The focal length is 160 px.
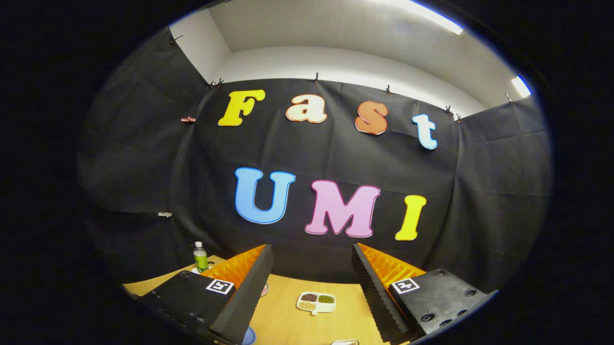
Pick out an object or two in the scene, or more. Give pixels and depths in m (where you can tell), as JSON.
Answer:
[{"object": "divided dish", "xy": [316, 302], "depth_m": 0.457}, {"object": "table", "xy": [286, 324]}]

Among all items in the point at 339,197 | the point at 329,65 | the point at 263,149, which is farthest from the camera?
the point at 329,65

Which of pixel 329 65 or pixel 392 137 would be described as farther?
pixel 329 65

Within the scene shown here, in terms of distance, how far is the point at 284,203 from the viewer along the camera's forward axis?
0.782 meters

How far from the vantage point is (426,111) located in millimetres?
812

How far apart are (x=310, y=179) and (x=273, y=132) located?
1.170 feet

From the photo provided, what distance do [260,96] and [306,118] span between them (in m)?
0.369

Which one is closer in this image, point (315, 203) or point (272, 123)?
point (315, 203)

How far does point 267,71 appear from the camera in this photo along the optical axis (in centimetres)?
96.9

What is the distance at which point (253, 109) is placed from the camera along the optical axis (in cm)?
90.1

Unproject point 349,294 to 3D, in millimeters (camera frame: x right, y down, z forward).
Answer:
(181, 626, 523)

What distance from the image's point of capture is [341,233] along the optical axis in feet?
2.419

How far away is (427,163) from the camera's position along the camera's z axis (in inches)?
30.25

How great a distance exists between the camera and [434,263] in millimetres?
659

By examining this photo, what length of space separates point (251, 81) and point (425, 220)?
1.524 metres

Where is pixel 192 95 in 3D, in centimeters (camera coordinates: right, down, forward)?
(-82.3, -63.8, 82.5)

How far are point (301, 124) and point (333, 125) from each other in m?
0.167

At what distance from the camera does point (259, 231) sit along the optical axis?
0.776m
